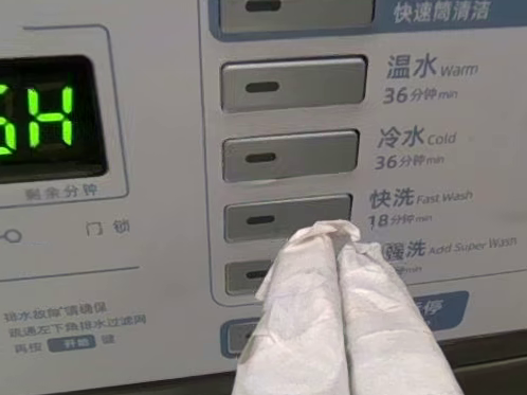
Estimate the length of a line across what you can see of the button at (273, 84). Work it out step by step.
True size: about 2.6 cm
Opposite edges: (222, 88), (365, 79)
Apparent size = sqrt((365 - 222)^2 + (88 - 79)^2) = 143 px
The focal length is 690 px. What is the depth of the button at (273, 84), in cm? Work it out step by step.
Depth = focal length * true size / apparent size = 690 * 2.6 / 143 = 12.5 cm
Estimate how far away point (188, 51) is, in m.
0.11
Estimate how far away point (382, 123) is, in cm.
13.0
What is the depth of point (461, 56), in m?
0.12
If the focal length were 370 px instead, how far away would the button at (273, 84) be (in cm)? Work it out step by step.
Depth = focal length * true size / apparent size = 370 * 2.6 / 143 = 6.7 cm
